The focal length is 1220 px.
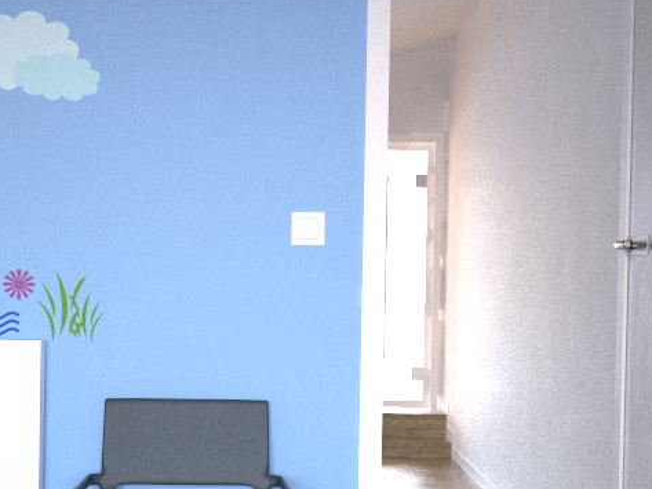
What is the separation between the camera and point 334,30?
9.80 ft

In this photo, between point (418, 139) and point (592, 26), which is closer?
point (592, 26)

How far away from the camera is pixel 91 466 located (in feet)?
9.62

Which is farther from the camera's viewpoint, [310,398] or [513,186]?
[513,186]

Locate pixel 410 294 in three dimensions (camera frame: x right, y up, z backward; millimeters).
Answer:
(652, -390, -9556)

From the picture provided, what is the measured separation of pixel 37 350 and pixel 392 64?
23.0 ft

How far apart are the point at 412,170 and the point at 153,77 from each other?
671 cm

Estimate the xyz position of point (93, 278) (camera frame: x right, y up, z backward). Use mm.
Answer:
(-567, -84, -2947)

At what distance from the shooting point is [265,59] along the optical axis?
2979 mm

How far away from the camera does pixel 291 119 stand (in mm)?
2977

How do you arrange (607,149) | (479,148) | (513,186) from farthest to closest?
(479,148), (513,186), (607,149)

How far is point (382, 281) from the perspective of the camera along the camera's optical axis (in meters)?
2.96

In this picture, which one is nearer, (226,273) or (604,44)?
(226,273)

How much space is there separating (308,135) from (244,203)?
224 mm

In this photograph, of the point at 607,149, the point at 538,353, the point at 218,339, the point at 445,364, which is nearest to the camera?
the point at 218,339

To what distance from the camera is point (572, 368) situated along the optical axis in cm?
532

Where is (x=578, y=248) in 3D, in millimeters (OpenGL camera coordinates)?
(1075, -21, -5290)

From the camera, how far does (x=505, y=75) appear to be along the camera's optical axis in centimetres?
715

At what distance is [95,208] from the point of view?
116 inches

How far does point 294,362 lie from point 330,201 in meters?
0.40

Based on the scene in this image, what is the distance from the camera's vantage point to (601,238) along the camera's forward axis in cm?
491

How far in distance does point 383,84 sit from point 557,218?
289cm

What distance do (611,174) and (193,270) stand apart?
2353 mm
